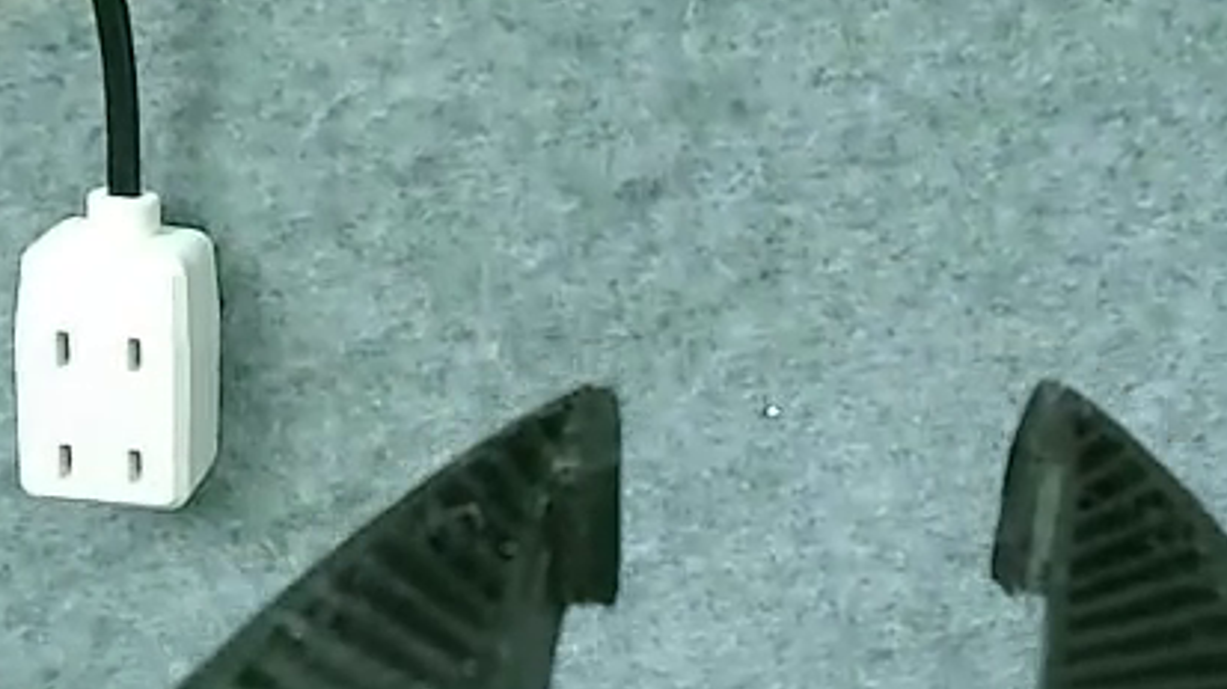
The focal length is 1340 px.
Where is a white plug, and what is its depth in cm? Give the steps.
Pixel: (114, 331)
Edges: (117, 197), (117, 503)
Size in pixels = 503 - 197 = 306 px
Physical size ≈ 5.5 cm
Distance from the camera = focal length · physical size / size in pixels = 1340 · 5.5 / 306 = 24.1 cm
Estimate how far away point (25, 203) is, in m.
0.247
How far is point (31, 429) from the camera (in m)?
0.236
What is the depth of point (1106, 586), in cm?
10.1
